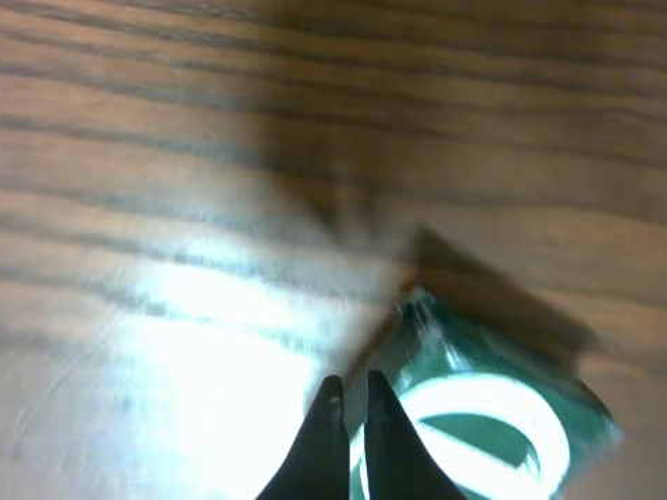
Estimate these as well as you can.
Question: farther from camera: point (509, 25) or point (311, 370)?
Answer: Point (311, 370)

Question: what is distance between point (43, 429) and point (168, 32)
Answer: 4.8 inches

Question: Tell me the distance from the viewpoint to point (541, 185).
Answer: 4.8 inches

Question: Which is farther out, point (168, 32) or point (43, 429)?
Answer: Point (43, 429)

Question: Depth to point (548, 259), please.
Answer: 5.1 inches

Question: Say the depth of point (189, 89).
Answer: 4.3 inches

